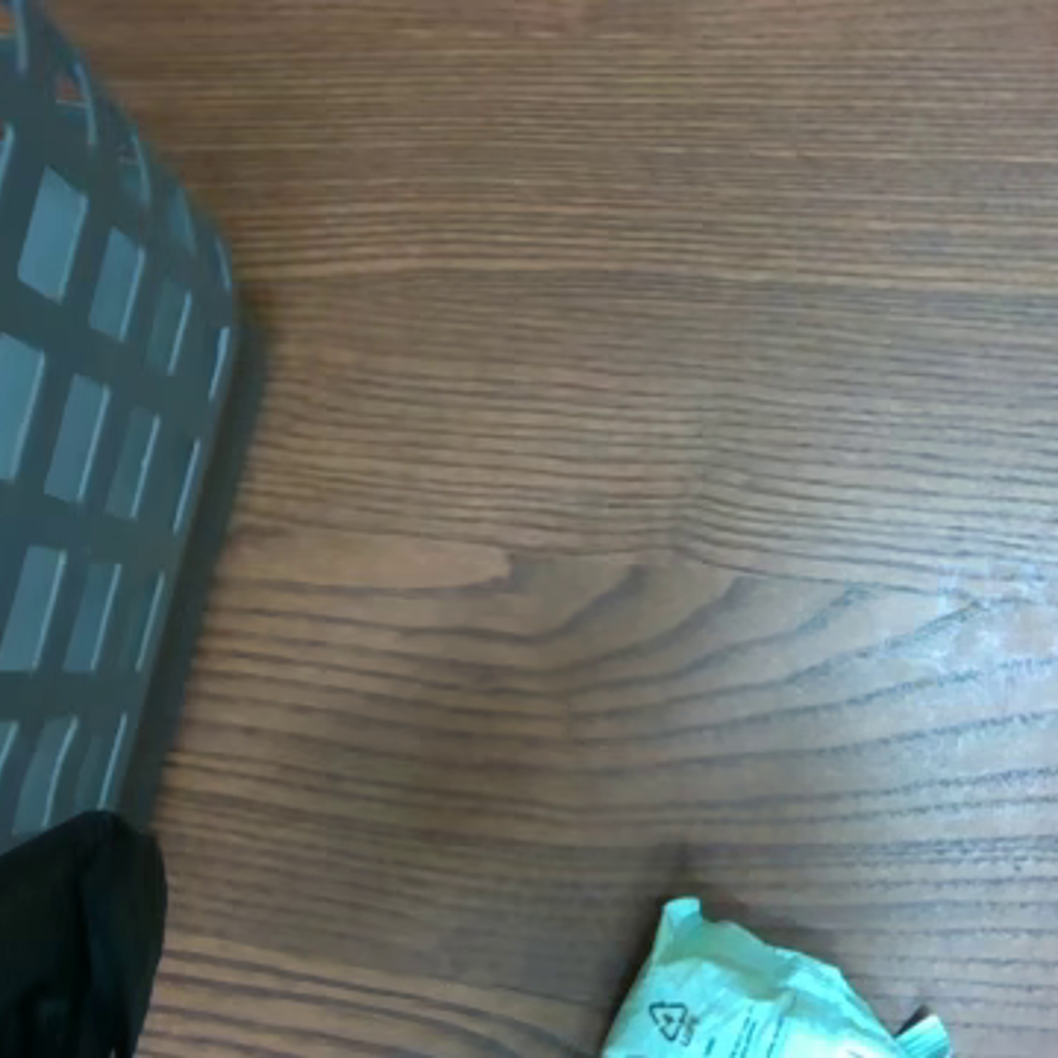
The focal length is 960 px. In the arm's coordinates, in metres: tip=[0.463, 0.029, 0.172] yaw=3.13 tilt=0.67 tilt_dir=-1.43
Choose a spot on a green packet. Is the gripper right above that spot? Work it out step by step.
Green packet: at (736, 997)
Spot straight below the gripper: (681, 777)
Error right in the image ≈ 0.014 m
Error up in the image ≈ -0.051 m
Image right, in the arm's axes = (cos(yaw), sin(yaw)) = (cos(3.13), sin(3.13)) = (-1.000, 0.012)
Image up, in the arm's axes = (-sin(yaw), cos(yaw)) = (-0.012, -1.000)
Move = error right × image right + error up × image up = 0.014 × (-1.000, 0.012) + (-0.051) × (-0.012, -1.000) = (-0.013, 0.051) m
New position = tip + move = (0.463, 0.029) + (-0.013, 0.051) = (0.450, 0.080) m
Length of the move = √((-0.013)² + 0.051²) = 0.053 m
Lined up (within 0.02 m)? 0.053 ≥ 0.02, so no
